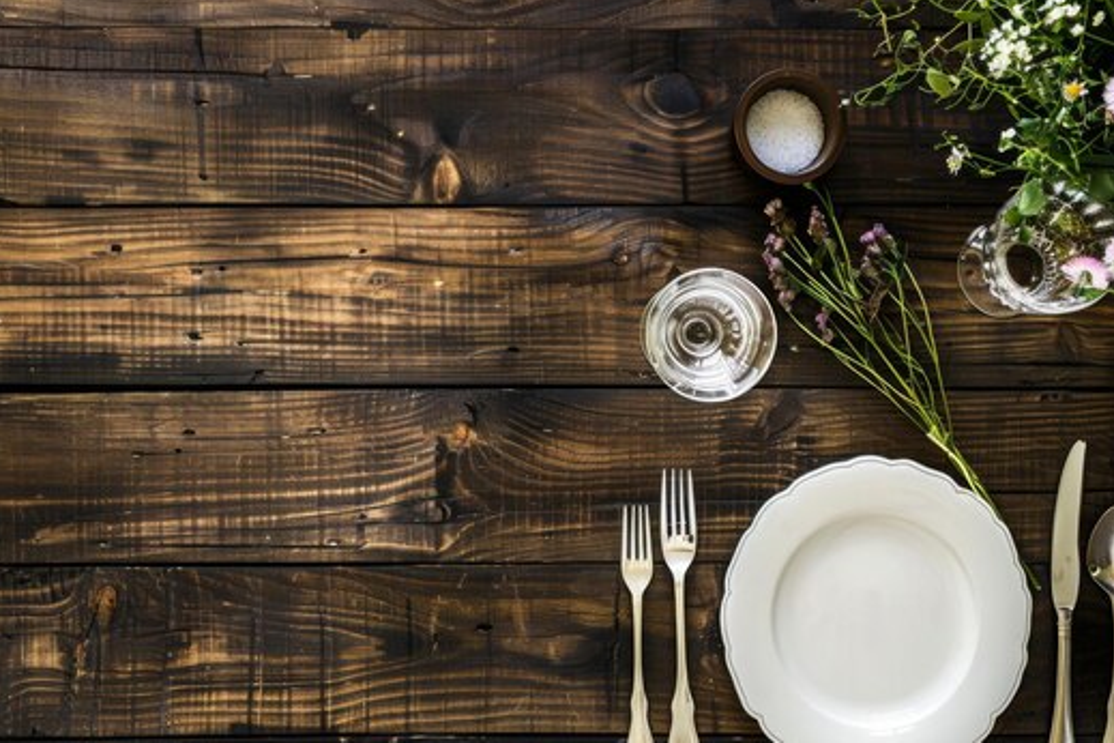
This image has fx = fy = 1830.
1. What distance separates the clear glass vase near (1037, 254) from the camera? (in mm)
Looks like 1376 mm.
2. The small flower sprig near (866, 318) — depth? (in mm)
Roughly 1376 mm from the viewpoint.
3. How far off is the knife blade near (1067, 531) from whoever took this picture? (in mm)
The depth is 1375 mm.
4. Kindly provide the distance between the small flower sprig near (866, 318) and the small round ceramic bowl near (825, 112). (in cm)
I'd say 15.7 cm.
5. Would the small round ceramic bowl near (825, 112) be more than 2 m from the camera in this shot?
No.
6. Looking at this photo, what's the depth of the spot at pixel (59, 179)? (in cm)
The spot at pixel (59, 179) sits about 138.7 cm away.
